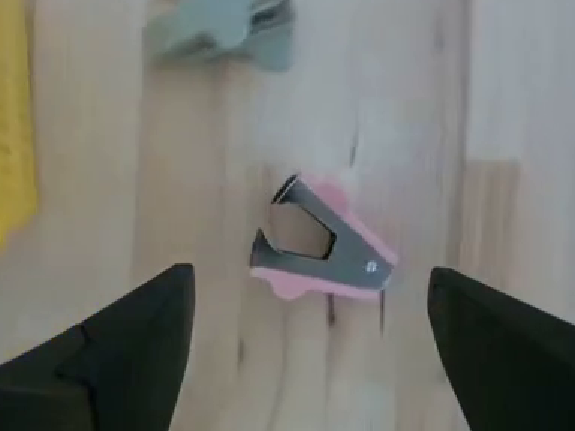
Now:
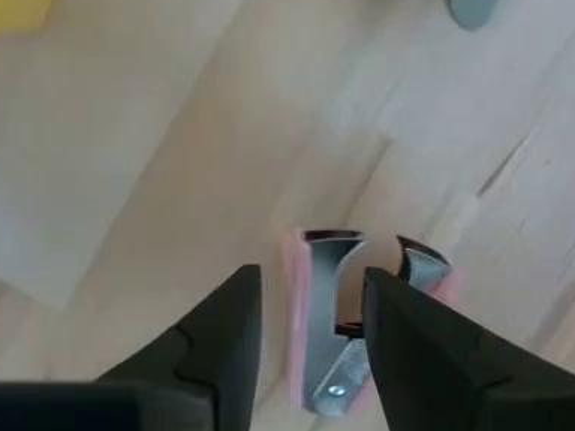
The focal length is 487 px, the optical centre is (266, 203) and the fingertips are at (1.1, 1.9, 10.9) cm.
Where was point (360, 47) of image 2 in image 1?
[221, 121]
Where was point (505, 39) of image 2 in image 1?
[311, 64]
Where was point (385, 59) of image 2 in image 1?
[240, 118]
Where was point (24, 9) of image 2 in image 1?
[18, 213]
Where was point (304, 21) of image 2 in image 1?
[180, 127]
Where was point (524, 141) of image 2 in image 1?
[361, 115]
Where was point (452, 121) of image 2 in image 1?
[305, 129]
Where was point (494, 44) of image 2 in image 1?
[306, 70]
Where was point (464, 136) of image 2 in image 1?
[319, 133]
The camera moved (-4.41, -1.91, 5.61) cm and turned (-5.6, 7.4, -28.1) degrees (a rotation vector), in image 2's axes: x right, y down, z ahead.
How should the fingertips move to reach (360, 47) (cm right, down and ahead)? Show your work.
In image 1: (221, 121)
Lens distortion: small
With the camera's turn undone = (221, 121) rotated by (5.6, -7.4, 28.1) degrees = (215, 44)
Parallax in x = 215 - 360 = -145 px
Pixels from centre = 215 - 266 = -51 px
Depth = (focal length · move right - pixels from centre · move ahead) / parallax = (487 · (-4.41) - (-51) · 5.61) / (-145) = (-2147.67 - (-286.11)) / (-145) = -1861.56 / (-145) = 12.8 cm
Right of the camera = (x - centre x) · depth / focal length = (360 - 266) · 12.8 / 487 = 2.5 cm
Down from the camera = (y - centre y) · depth / focal length = (47 - 203) · 12.8 / 487 = -4.1 cm
From the fingertips = (right, down, depth) - fingertips = (2.5, -4.1, 12.8) - (1.1, 1.9, 10.9) = (1.4, -6.0, 1.9) cm
Between the fingers? no
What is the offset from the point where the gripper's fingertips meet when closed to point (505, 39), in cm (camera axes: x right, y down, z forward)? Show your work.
In image 1: (311, 64)
Lens distortion: small
With the camera's turn undone = (311, 64) rotated by (5.6, -7.4, 28.1) degrees = (324, 38)
Parallax in x = 324 - 505 = -181 px
Pixels from centre = 324 - 266 = 58 px
Depth = (focal length · move right - pixels from centre · move ahead) / parallax = (487 · (-4.41) - 58 · 5.61) / (-181) = (-2147.67 - 325.38) / (-181) = -2473.05 / (-181) = 13.7 cm
Right of the camera = (x - centre x) · depth / focal length = (505 - 266) · 13.7 / 487 = 6.7 cm
Down from the camera = (y - centre y) · depth / focal length = (39 - 203) · 13.7 / 487 = -4.6 cm
From the fingertips = (right, down, depth) - fingertips = (6.7, -4.6, 13.7) - (1.1, 1.9, 10.9) = (5.6, -6.5, 2.8) cm
Between the fingers? no
